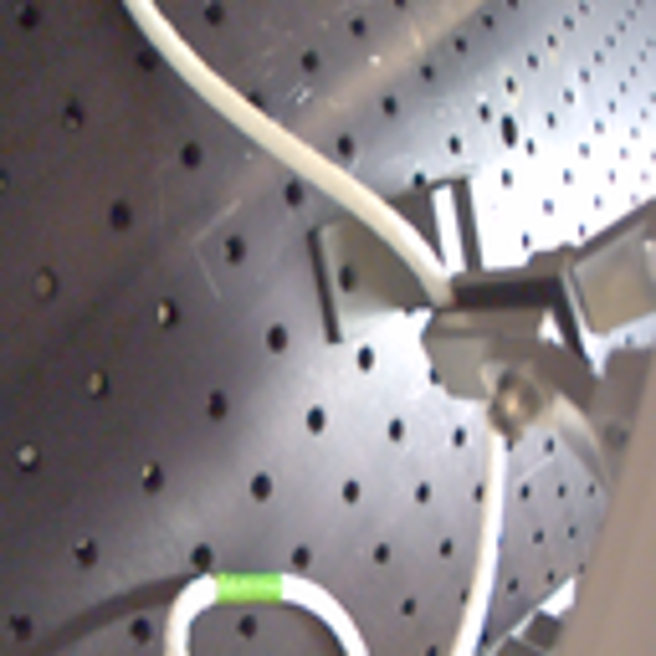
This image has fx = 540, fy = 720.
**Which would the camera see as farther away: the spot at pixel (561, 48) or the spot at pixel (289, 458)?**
The spot at pixel (561, 48).

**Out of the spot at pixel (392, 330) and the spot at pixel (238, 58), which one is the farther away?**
The spot at pixel (392, 330).

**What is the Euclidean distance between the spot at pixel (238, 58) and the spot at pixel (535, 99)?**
155 mm.

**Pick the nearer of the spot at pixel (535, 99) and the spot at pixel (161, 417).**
The spot at pixel (161, 417).

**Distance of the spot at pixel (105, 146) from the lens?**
132 mm.

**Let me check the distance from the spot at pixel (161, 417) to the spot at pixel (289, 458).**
43 mm.

